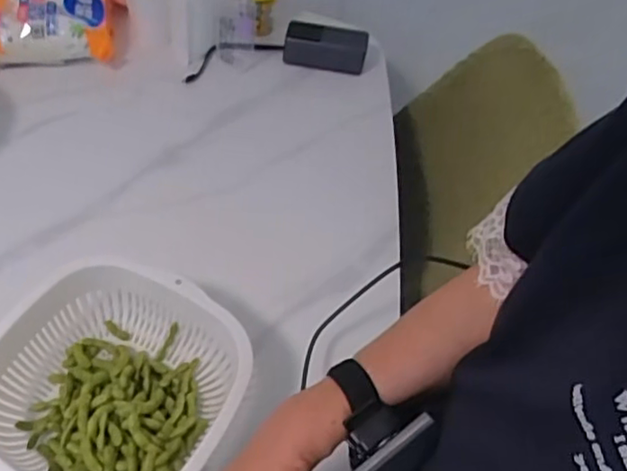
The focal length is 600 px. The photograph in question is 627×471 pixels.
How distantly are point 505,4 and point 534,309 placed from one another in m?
1.108

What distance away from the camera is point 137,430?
1.797ft

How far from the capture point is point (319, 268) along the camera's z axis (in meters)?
0.763

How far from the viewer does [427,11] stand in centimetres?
126.5

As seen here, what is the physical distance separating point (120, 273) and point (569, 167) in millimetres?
445

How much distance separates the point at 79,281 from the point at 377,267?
367 millimetres

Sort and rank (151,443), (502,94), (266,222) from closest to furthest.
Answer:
(151,443) → (266,222) → (502,94)

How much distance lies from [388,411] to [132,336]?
36.9 cm

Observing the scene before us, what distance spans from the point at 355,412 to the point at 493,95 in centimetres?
69.9

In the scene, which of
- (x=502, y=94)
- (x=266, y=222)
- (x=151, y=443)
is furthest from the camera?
(x=502, y=94)

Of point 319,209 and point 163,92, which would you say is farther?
point 163,92

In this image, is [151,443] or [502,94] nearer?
[151,443]

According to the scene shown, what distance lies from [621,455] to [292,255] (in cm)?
54.4

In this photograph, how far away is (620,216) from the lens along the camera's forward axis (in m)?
0.303

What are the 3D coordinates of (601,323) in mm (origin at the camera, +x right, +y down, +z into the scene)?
(124, 39, 281)

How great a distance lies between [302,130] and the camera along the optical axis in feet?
2.995

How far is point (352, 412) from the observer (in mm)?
389

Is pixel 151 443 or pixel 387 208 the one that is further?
pixel 387 208

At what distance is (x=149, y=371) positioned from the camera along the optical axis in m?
0.616

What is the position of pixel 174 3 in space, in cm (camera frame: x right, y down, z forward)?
(-22.8, -37.1, 95.1)

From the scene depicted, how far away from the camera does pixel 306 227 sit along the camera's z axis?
0.806 meters

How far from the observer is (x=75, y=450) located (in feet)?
1.780

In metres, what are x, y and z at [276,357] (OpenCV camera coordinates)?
(-0.045, 0.136, 0.663)
